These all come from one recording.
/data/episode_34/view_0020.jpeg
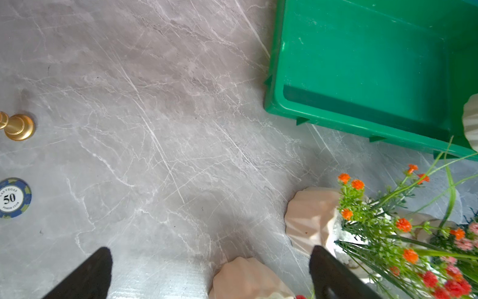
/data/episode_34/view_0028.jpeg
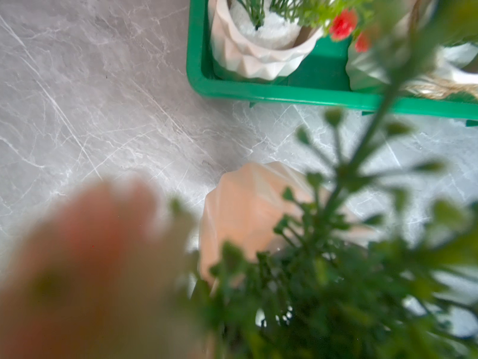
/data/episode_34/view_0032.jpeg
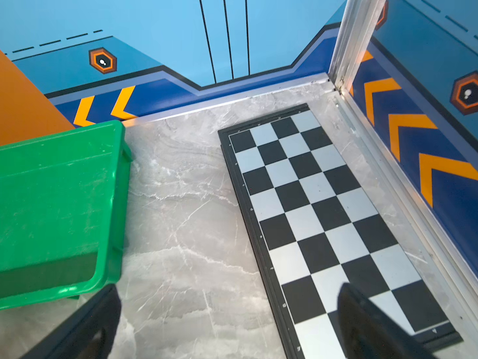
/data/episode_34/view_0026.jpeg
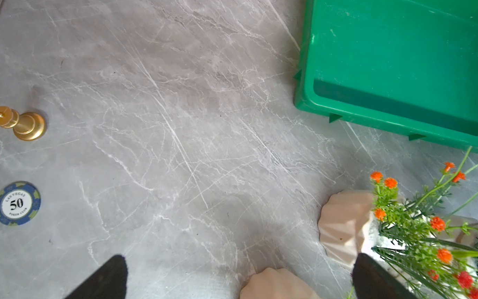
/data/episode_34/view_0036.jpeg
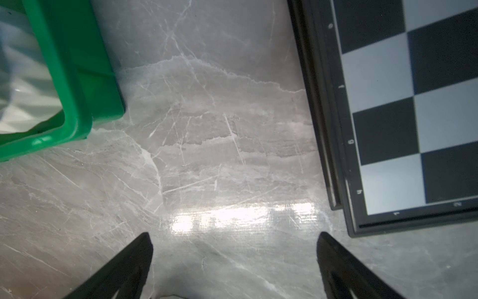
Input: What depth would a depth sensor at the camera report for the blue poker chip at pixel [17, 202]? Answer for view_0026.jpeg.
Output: ~24.5 centimeters
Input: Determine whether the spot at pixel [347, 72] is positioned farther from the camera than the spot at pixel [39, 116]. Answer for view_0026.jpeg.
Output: yes
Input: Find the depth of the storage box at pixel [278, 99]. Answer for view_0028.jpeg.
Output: ~16.4 centimeters
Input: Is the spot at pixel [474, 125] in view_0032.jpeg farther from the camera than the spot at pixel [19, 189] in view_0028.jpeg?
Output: yes
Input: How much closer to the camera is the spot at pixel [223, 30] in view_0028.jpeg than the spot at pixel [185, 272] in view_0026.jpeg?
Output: 12.5 centimeters
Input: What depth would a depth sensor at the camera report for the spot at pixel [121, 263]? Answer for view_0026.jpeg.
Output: ~9.0 centimeters
